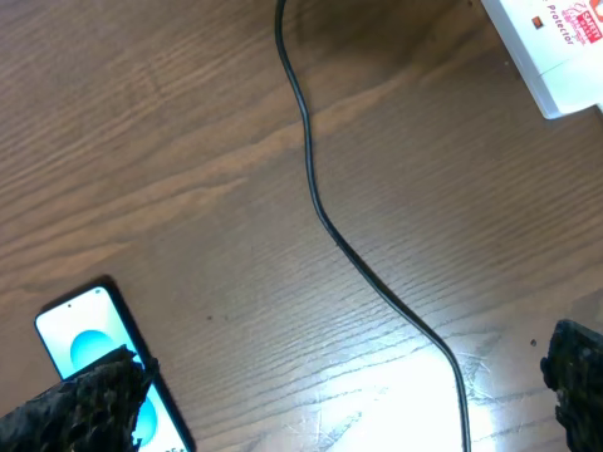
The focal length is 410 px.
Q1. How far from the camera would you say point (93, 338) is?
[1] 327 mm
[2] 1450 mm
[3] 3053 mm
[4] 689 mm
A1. [1]

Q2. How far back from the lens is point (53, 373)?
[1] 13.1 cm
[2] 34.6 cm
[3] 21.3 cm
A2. [2]

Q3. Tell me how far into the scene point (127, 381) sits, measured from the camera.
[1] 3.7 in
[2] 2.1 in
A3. [1]

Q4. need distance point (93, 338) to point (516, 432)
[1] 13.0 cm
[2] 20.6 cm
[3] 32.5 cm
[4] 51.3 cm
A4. [3]

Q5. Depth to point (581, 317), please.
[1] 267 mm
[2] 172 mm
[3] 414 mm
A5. [1]

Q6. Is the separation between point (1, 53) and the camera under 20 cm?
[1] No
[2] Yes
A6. [1]

